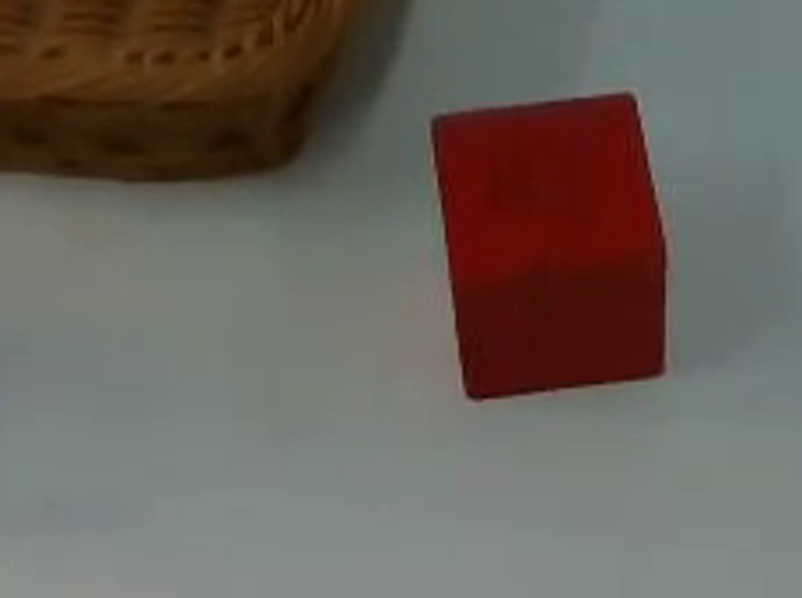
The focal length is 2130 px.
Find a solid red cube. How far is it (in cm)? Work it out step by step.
Location: (555, 239)
Edges: (538, 107), (572, 384)
Span in the image = sqrt((572 - 538)^2 + (384 - 107)^2) = 279 px
Physical span ≈ 6.6 cm
Depth = focal length * physical span / span in the image = 2130 * 6.6 / 279 = 50.4 cm
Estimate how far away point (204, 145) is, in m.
0.533
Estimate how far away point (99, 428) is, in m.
0.507
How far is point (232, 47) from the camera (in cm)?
48.8
